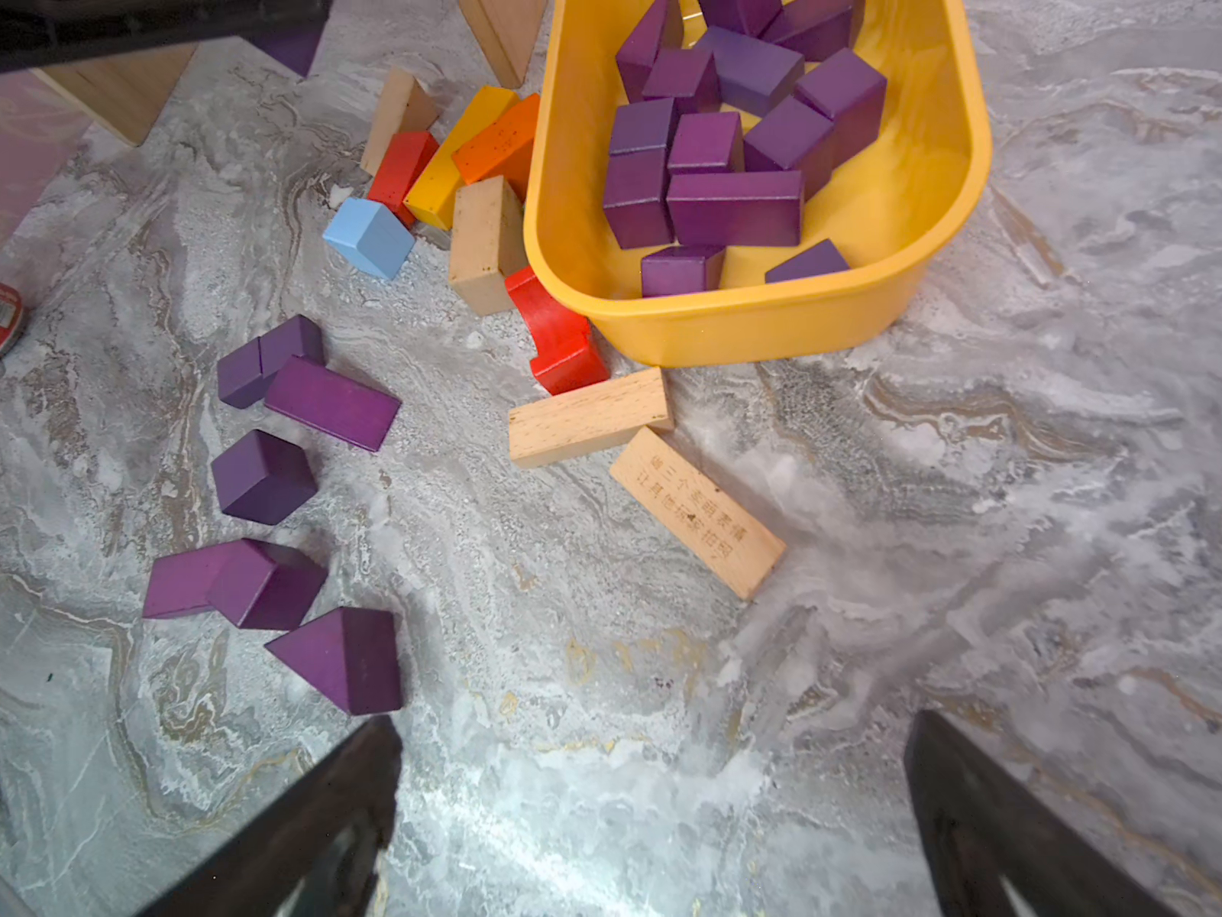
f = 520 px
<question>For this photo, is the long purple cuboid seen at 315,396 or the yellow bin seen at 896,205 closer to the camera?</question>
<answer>The yellow bin</answer>
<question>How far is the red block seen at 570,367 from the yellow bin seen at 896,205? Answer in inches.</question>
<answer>Around 6.3 inches</answer>
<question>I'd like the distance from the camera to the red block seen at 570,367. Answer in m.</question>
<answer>Around 0.230 meters</answer>
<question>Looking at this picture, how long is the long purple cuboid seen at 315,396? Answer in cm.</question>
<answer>Around 6.5 centimeters</answer>
